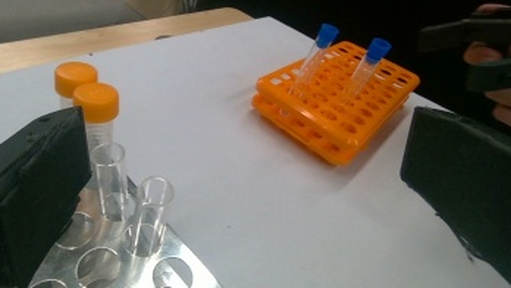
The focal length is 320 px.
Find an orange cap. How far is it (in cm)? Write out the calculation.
Position in the image: (96, 96)
Edge pixels: (74, 102), (118, 102)
Apparent size = 118 − 74 = 44 px
Physical size ≈ 1.9 cm
Distance from the camera = focal length × physical size / apparent size = 320 × 1.9 / 44 = 13.8 cm
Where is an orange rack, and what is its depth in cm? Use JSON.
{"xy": [334, 124], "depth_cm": 31.2}
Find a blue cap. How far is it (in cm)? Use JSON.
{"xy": [379, 49], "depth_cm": 28.0}
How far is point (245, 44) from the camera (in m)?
0.532
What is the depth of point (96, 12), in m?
2.048
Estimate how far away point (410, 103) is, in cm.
48.3
